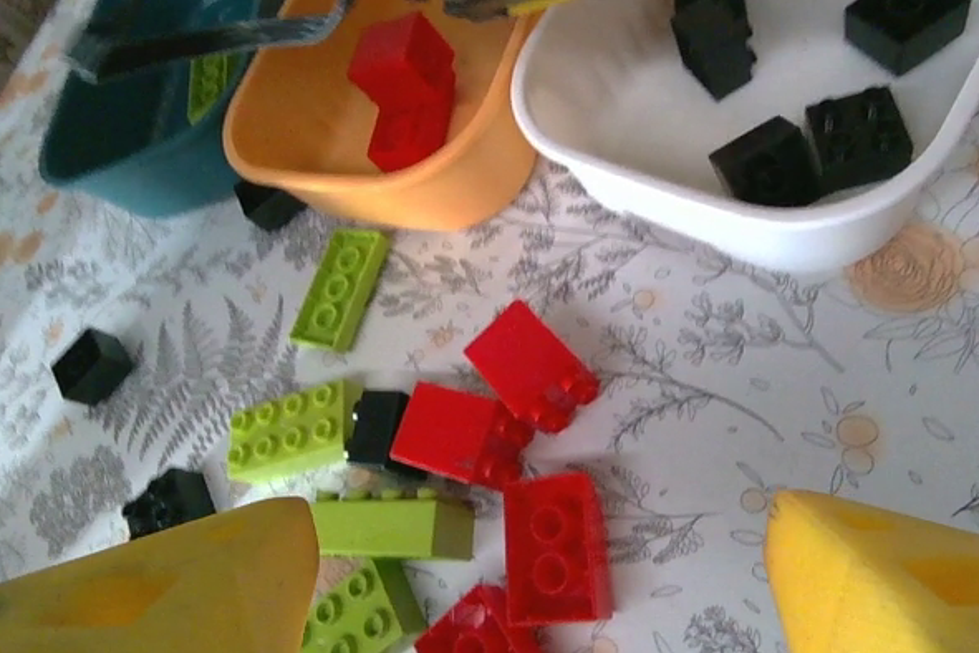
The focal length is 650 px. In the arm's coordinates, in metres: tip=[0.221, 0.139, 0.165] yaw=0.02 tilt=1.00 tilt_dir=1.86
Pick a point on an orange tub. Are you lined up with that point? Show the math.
Orange tub: pixel (299, 128)
Going straight down, the gripper lands at: (715, 586)
Offset right in the picture ≈ -0.189 m
Offset up in the picture ≈ 0.240 m
Picture right, in the arm's axes = (cos(yaw), sin(yaw)) = (cos(0.02), sin(0.02)) = (1.000, 0.020)
Picture up, in the arm's axes = (-sin(yaw), cos(yaw)) = (-0.020, 1.000)
Move = offset right × picture right + offset up × picture up = -0.189 × (1.000, 0.020) + 0.240 × (-0.020, 1.000) = (-0.194, 0.236) m
New position = tip + move = (0.221, 0.139) + (-0.194, 0.236) = (0.027, 0.375) m
Length of the move = √((-0.194)² + 0.236²) = 0.306 m
Lined up (within 0.02 m)? 0.306 ≥ 0.02, so no
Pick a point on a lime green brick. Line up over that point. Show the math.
Lime green brick: pixel (342, 285)
Going straight down, the gripper lands at: (715, 586)
Offset right in the picture ≈ -0.165 m
Offset up in the picture ≈ 0.146 m
Picture right, in the arm's axes = (cos(yaw), sin(yaw)) = (cos(0.02), sin(0.02)) = (1.000, 0.020)
Picture up, in the arm's axes = (-sin(yaw), cos(yaw)) = (-0.020, 1.000)
Move = offset right × picture right + offset up × picture up = -0.165 × (1.000, 0.020) + 0.146 × (-0.020, 1.000) = (-0.168, 0.143) m
New position = tip + move = (0.221, 0.139) + (-0.168, 0.143) = (0.053, 0.282) m
Length of the move = √((-0.168)² + 0.143²) = 0.221 m
Lined up to begin with (within 0.02 m)? 0.221 ≥ 0.02, so no
